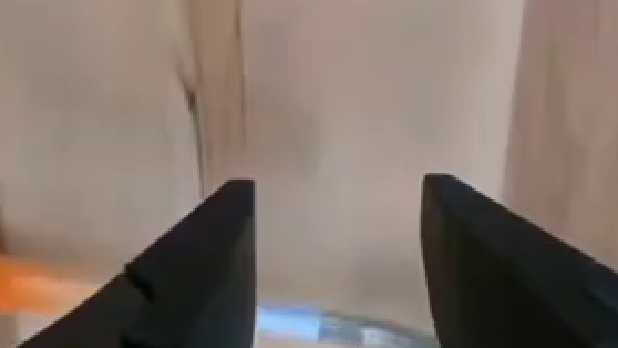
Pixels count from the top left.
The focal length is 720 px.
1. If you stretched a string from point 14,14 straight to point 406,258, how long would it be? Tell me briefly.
It's about 79 mm.
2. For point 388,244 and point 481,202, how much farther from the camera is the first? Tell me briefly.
Point 388,244 sits 35 mm further back.
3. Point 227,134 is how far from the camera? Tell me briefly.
I'd estimate 121 mm.
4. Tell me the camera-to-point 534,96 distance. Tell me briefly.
Approximately 119 mm.
